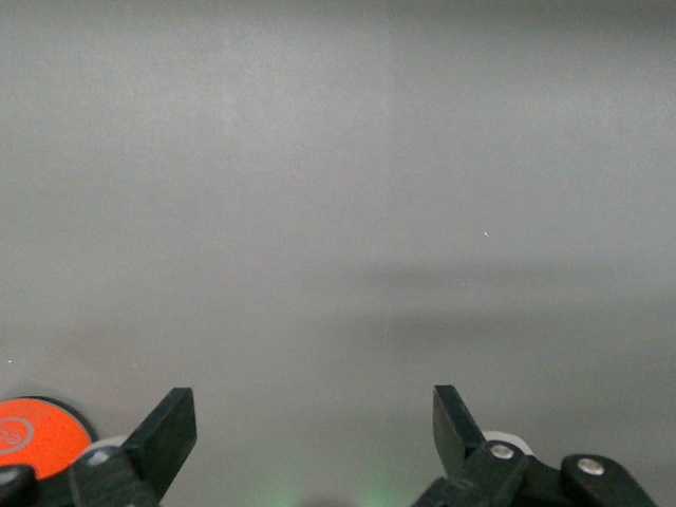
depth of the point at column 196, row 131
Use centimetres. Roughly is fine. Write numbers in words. Fifty-three centimetres
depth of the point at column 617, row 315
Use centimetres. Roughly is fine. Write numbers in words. Sixty centimetres
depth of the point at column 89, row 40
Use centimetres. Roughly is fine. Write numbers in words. Fifty-one centimetres
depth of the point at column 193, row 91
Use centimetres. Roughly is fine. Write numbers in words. Fifty-two centimetres
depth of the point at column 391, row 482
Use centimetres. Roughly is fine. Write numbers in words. Sixty-six centimetres
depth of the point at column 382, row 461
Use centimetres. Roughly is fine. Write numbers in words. Sixty-five centimetres
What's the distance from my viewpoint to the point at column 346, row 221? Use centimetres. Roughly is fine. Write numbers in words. Fifty-six centimetres
